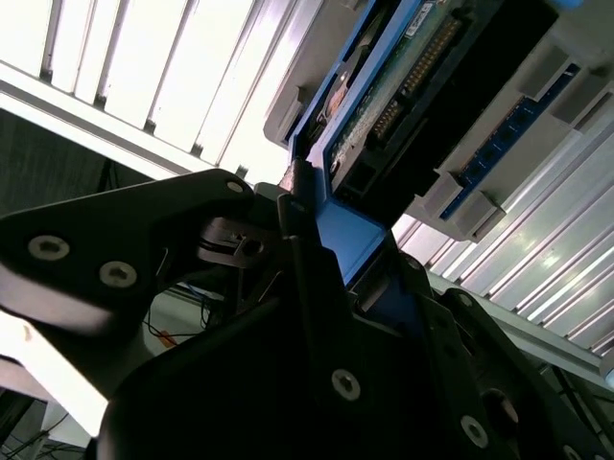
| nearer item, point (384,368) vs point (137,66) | point (384,368) |
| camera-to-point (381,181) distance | 4.5 in |
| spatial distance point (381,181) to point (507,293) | 13.0 in |
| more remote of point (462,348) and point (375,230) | point (375,230) |
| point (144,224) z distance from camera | 3.2 in |
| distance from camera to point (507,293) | 15.0 in |
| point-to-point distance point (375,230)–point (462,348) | 1.8 in |
